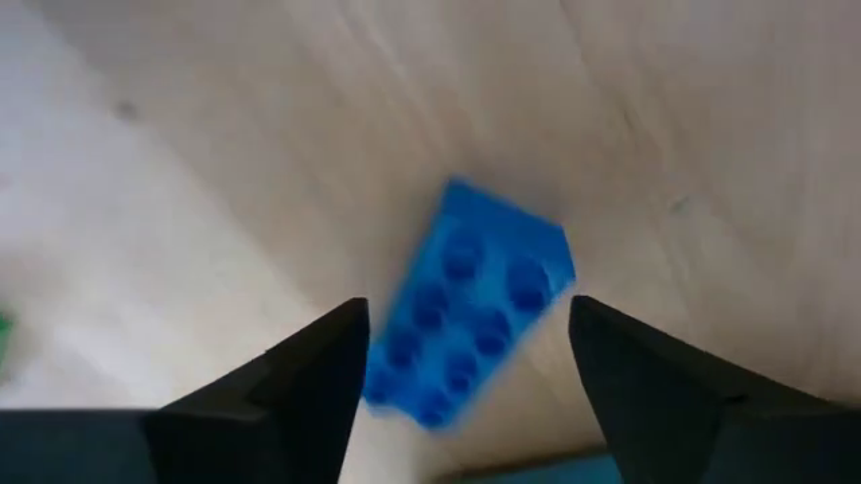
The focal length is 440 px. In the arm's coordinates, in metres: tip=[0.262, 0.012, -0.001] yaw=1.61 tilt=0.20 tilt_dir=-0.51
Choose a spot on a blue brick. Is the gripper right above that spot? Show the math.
Blue brick: pixel (470, 303)
Spot straight below the gripper: (474, 322)
Gap right in the picture ≈ -0.001 m
Gap up in the picture ≈ 0.013 m
Picture right, in the arm's axes = (cos(yaw), sin(yaw)) = (cos(1.61), sin(1.61)) = (-0.039, 0.999)
Picture up, in the arm's axes = (-sin(yaw), cos(yaw)) = (-0.999, -0.039)
Move = gap right × picture right + gap up × picture up = -0.001 × (-0.039, 0.999) + 0.013 × (-0.999, -0.039) = (-0.013, -0.002) m
Goal = tip + move = (0.262, 0.012) + (-0.013, -0.002) = (0.249, 0.010) m
Length of the move = √((-0.013)² + (-0.002)²) = 0.013 m
Lined up (within 0.02 m)? 0.013 < 0.02, so yes
